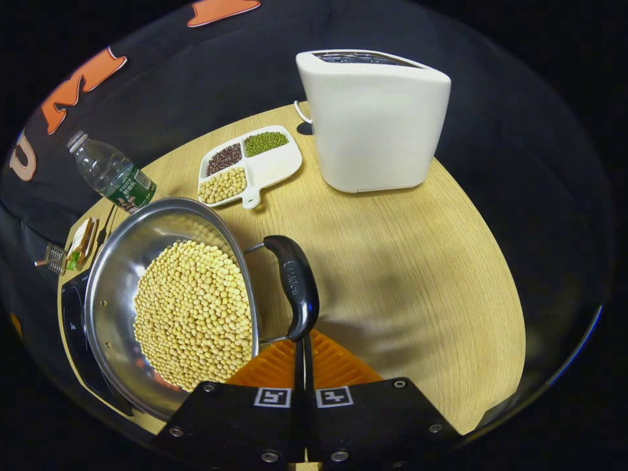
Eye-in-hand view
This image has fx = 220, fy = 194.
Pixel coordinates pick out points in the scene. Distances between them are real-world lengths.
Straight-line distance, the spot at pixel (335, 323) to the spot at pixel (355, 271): 2 inches.
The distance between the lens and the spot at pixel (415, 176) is 7 inches.
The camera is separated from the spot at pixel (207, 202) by 9 inches.
